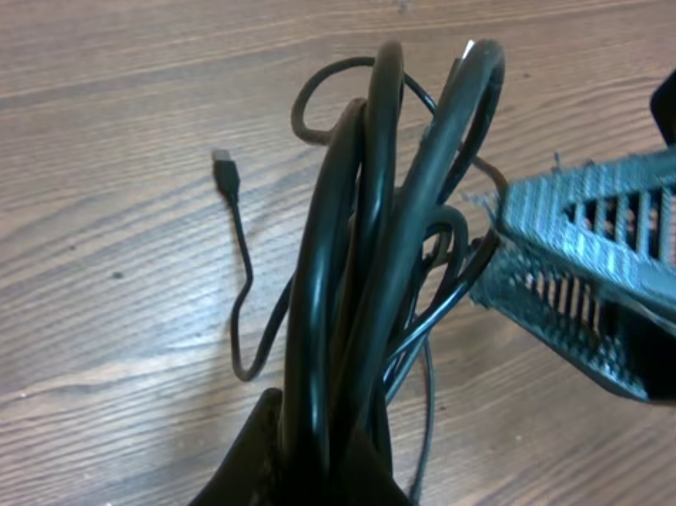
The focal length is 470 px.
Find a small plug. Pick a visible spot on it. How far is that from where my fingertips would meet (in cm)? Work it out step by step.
Where the fingertips would meet: pixel (306, 414), depth: about 9.5 cm
Small plug: pixel (226, 166), depth: about 35.6 cm
Forward = object depth - fingertip depth = 35.6 - 9.5 = 26.1 cm
Right of the fingertips: about -6.4 cm
Down from the fingertips: about -9.8 cm
Total distance = sqrt(forward^2 + right^2 + down^2) = sqrt(26.1^2 + (-6.4)^2 + (-9.8)^2) = 28.6 cm
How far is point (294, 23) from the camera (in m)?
0.40
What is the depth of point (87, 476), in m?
0.29
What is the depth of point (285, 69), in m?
0.39
